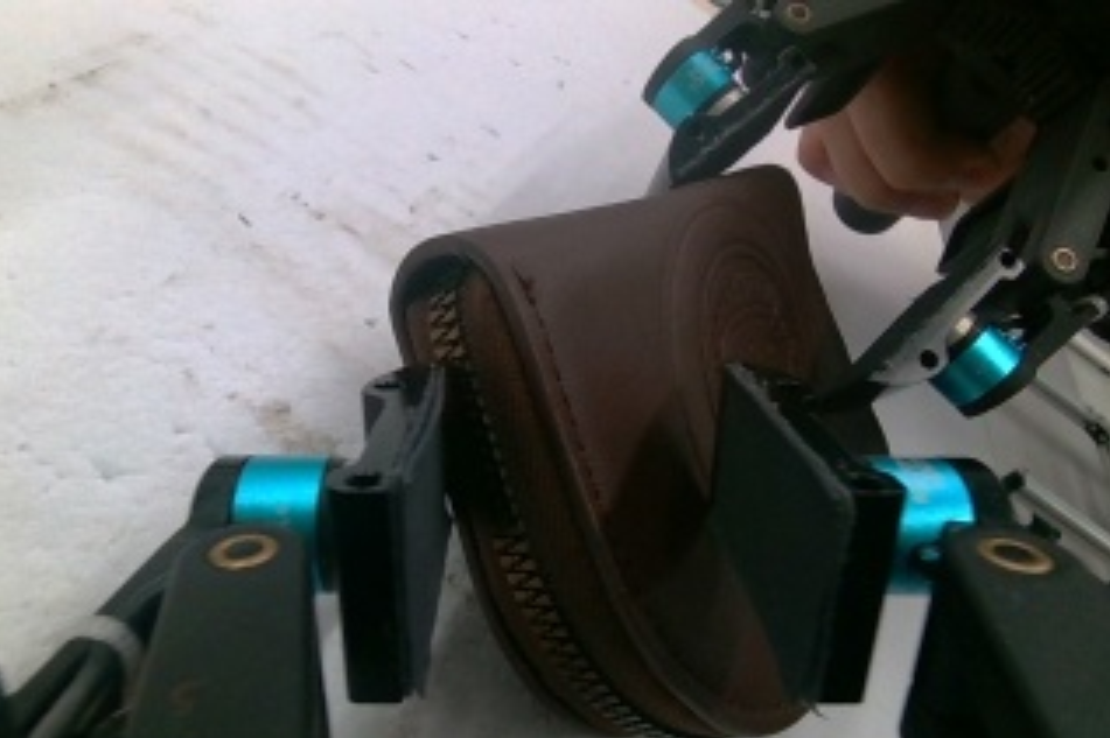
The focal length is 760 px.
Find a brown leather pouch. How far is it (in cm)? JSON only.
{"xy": [583, 313], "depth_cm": 10.4}
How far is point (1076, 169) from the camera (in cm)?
14.4
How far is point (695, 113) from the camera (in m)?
0.162
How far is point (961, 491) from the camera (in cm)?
7.9
